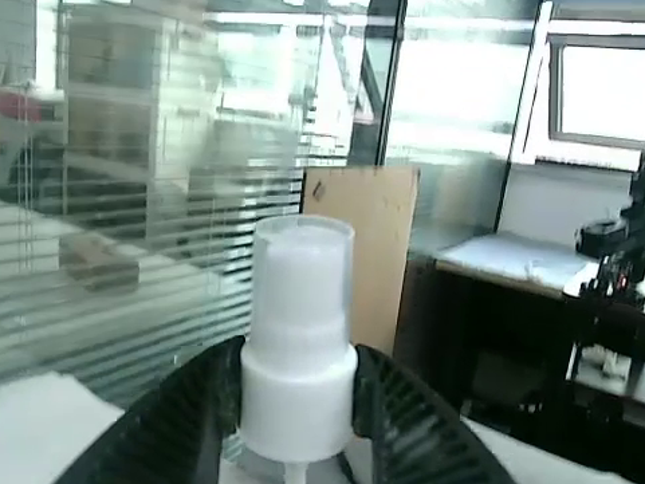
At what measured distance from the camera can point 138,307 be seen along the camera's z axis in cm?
84.3

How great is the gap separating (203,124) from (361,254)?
48.9 cm

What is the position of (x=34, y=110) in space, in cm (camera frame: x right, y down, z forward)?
(-31.3, -14.3, 66.4)

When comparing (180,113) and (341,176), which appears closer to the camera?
(180,113)

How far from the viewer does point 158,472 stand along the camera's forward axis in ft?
0.29

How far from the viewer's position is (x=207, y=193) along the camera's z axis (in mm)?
900

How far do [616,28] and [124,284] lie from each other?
5.303 ft

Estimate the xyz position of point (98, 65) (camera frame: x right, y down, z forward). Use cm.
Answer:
(-26.1, -20.6, 71.4)

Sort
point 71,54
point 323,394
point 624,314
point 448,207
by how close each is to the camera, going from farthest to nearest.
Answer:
point 448,207 → point 624,314 → point 71,54 → point 323,394

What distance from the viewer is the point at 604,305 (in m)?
1.02

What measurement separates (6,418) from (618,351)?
990mm

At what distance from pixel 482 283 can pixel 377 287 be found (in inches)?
21.64

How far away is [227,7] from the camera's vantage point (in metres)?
0.85

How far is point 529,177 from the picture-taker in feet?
6.34

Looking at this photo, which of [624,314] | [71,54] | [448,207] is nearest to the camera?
[71,54]

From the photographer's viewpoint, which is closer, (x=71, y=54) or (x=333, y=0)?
(x=71, y=54)

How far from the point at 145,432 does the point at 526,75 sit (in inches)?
76.22

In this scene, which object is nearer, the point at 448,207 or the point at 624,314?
the point at 624,314

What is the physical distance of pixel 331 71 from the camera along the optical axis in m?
1.08

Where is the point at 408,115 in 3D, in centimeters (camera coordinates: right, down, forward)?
(18.5, -27.1, 131.1)

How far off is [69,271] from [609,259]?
838mm

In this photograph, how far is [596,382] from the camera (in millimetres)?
1071

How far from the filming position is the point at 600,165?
5.979 feet
